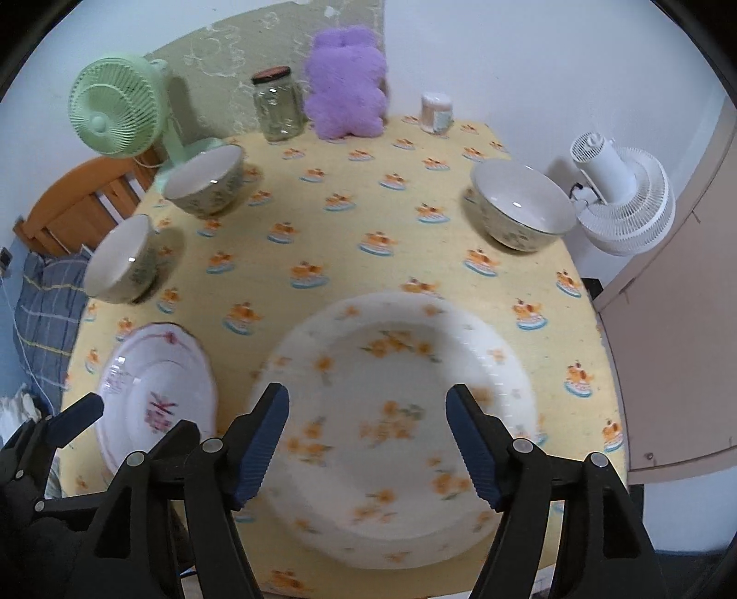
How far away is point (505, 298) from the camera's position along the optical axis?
0.870 feet

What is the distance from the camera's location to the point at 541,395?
217 mm

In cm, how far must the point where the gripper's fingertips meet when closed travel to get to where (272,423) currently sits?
4.9

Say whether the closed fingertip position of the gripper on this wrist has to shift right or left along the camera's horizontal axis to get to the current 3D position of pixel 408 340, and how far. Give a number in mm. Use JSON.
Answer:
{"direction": "right", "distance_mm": 31}

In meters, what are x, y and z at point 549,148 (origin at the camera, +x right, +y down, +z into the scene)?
(0.450, -0.412, 0.499)

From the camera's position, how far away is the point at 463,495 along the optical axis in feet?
0.54

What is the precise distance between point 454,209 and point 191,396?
1.181ft

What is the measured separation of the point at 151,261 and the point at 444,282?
332 mm

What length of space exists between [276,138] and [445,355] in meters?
0.47

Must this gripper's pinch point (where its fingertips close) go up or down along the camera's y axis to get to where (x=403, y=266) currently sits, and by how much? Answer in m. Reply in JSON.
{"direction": "up", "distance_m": 0.088}

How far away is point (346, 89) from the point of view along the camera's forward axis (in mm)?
343

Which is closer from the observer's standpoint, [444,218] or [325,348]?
[325,348]

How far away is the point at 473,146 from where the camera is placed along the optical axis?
40.6cm

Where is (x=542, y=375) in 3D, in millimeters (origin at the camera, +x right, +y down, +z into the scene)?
(165, 56, 226)

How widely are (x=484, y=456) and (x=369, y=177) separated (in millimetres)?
372

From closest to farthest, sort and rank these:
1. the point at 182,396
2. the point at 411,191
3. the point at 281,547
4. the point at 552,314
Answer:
the point at 281,547, the point at 182,396, the point at 552,314, the point at 411,191

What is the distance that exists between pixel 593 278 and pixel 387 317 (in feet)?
4.34

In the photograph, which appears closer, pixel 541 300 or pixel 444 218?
pixel 541 300

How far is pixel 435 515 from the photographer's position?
16.0 cm

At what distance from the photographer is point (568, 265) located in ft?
0.94

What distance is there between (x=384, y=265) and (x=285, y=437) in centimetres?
19.0

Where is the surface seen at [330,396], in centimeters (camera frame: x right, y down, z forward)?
(-2.8, 6.1, 20.9)

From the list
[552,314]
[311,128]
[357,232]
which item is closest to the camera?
[552,314]

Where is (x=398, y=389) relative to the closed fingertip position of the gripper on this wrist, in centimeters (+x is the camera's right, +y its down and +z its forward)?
(2.4, 2.0, 8.6)

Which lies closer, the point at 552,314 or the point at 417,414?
the point at 417,414

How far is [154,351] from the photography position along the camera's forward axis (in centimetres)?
23.3

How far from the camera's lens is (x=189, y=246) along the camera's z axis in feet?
1.06
